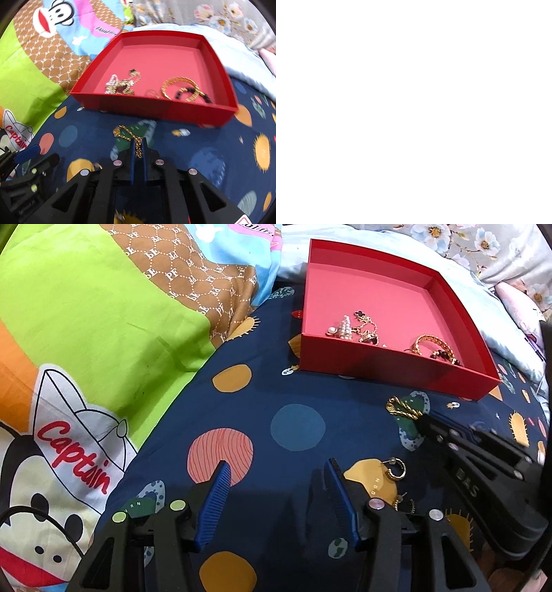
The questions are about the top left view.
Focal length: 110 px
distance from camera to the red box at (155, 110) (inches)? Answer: 5.0 inches
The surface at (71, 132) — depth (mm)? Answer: 149 millimeters
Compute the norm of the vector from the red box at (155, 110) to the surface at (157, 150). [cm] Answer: 4.7 centimeters
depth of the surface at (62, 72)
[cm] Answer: 22.0 centimeters
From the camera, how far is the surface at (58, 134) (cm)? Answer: 14.8 centimeters
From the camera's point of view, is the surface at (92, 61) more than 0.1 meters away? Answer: yep
